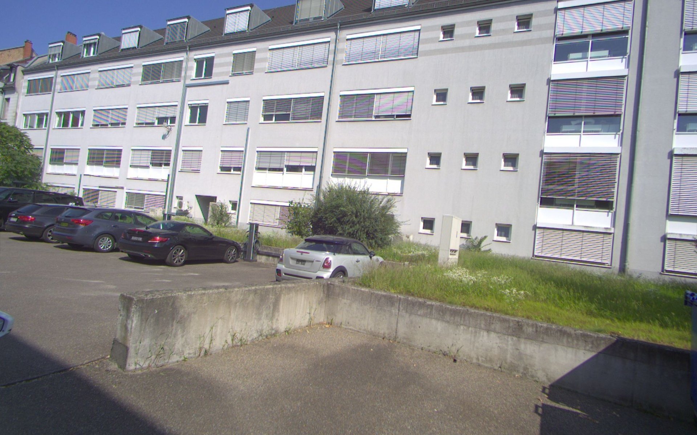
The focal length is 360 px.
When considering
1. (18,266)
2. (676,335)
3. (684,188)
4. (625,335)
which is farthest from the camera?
(684,188)

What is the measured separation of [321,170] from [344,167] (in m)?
2.97

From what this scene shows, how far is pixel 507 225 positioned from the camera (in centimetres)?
1601

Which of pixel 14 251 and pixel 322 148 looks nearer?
pixel 14 251

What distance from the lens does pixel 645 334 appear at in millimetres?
4353

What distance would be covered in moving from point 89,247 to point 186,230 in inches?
181

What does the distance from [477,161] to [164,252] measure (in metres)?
13.5

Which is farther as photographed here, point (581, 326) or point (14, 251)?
point (14, 251)

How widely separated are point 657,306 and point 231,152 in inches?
848

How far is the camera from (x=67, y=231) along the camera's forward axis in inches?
448

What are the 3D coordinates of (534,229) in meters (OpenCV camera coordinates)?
(7.92, 0.10, 15.36)

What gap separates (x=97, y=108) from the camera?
28.5 meters

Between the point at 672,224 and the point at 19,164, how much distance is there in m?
40.2

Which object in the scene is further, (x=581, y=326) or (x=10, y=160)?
(x=10, y=160)

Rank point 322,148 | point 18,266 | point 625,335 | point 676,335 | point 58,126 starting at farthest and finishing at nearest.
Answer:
point 58,126 → point 322,148 → point 18,266 → point 676,335 → point 625,335

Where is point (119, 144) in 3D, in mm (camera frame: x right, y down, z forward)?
(-17422, -6016, 27018)

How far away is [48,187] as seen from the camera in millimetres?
28478

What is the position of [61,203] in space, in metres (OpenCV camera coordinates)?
(-11.23, -0.88, 13.93)

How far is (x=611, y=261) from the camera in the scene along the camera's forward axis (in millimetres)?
14197

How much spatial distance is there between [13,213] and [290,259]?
11.1 meters

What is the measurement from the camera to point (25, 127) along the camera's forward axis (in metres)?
32.8

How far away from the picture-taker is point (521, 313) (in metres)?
4.94

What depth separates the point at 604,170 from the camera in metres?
17.6
